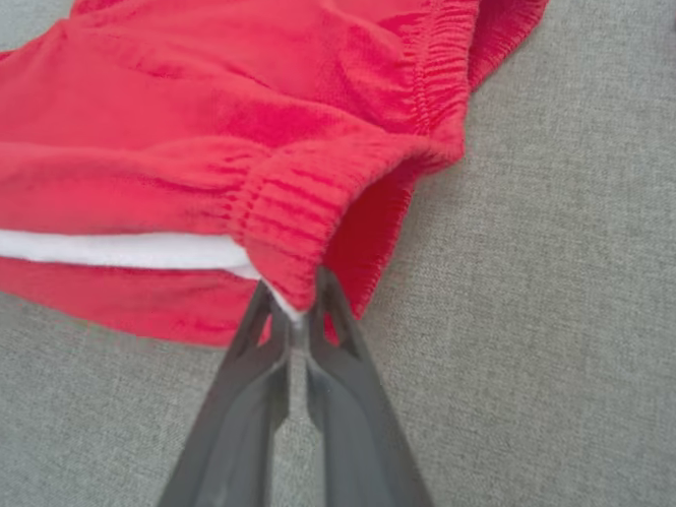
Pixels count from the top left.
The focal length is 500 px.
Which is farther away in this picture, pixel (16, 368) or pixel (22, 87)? Pixel (22, 87), by depth.
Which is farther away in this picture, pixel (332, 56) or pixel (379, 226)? Pixel (332, 56), by depth.
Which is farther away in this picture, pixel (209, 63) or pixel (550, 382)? Pixel (209, 63), by depth.
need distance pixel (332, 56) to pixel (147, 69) The distance is about 9.0 cm.
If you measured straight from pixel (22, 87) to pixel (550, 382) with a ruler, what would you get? Straight line: 25.5 cm.
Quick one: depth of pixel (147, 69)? 21.0 cm from the camera.
